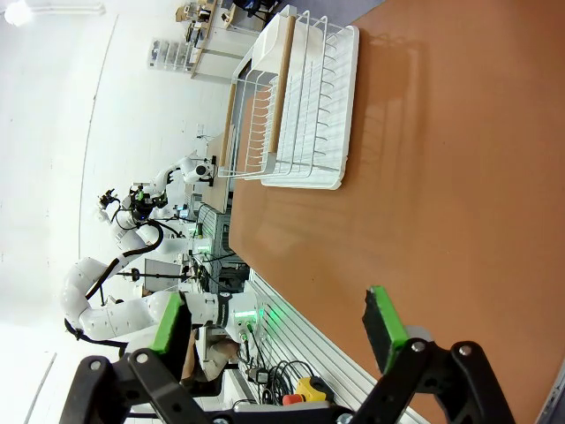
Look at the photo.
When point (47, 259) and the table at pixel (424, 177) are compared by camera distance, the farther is point (47, 259).
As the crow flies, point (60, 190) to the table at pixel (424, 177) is 566.7 cm.
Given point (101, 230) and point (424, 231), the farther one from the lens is point (101, 230).
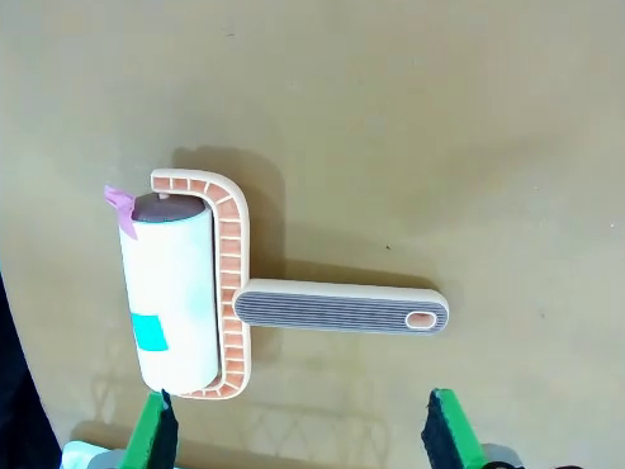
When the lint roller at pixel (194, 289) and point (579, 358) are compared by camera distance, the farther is point (579, 358).
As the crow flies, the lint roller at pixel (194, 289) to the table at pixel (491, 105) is 17.1 cm.
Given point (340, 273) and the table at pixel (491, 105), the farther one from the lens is point (340, 273).
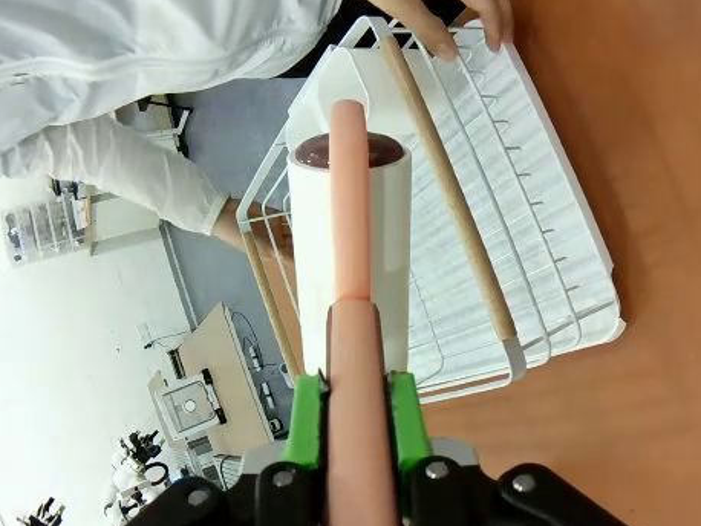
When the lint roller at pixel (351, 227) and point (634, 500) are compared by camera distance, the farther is point (634, 500).
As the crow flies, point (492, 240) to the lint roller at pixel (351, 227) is 40.9 cm.
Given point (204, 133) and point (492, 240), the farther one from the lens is point (204, 133).
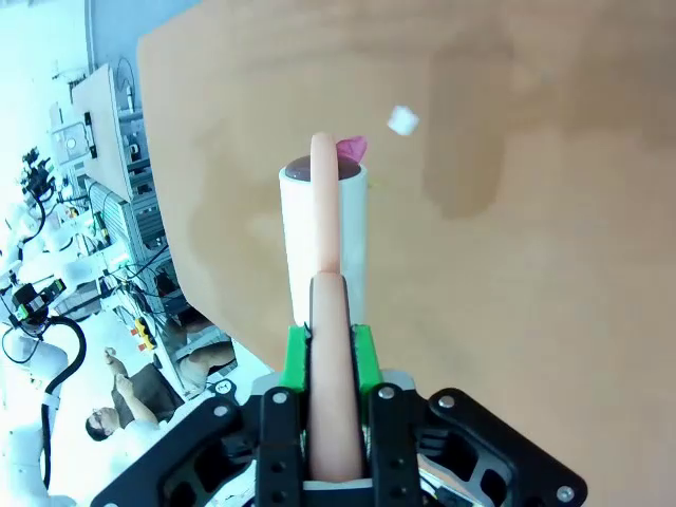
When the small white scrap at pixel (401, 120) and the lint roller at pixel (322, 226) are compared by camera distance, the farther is the small white scrap.
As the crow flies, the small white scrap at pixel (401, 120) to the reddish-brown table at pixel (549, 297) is 18.0 cm.
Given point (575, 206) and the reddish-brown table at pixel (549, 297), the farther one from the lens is the reddish-brown table at pixel (549, 297).
